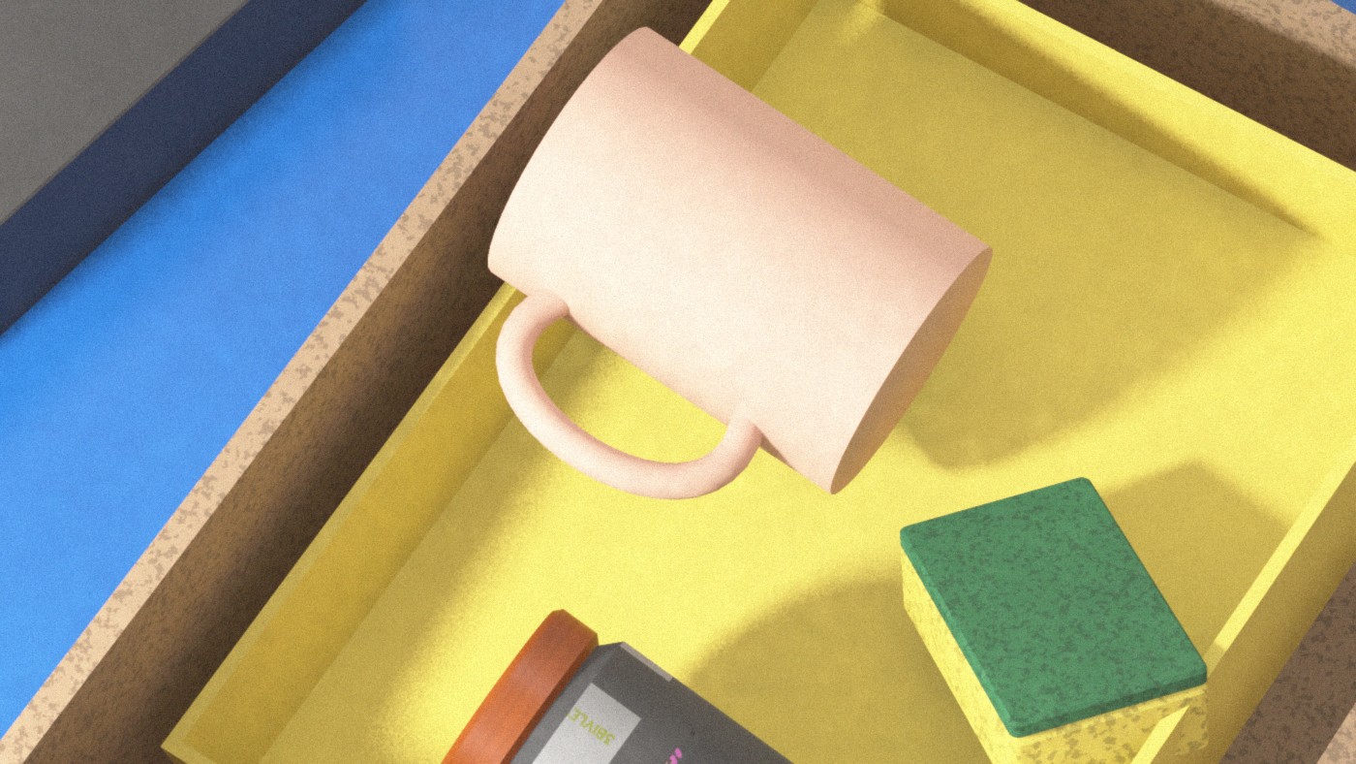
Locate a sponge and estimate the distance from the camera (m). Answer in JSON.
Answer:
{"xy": [1051, 629], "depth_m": 1.342}

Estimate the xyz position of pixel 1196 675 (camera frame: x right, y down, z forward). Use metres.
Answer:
(0.135, 0.076, 1.325)

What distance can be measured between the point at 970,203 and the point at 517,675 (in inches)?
9.03

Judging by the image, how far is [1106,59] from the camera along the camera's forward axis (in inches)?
55.92

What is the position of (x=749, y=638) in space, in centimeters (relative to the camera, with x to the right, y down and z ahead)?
(2.0, 7.1, 141.7)

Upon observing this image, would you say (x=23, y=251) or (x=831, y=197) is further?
(x=23, y=251)

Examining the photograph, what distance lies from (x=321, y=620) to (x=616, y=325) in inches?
4.92

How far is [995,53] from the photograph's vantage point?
1467 mm

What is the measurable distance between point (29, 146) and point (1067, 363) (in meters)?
0.307

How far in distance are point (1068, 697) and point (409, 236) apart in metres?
0.227

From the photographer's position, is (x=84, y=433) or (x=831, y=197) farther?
(x=84, y=433)

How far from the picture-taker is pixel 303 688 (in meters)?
1.434

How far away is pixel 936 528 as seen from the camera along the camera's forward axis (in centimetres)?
137.6

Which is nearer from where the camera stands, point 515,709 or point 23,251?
point 515,709

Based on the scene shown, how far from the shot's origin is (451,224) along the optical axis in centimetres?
141.7

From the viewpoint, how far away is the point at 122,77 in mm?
1485

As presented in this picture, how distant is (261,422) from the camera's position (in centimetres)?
137.4

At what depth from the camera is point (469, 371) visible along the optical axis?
142.8 cm
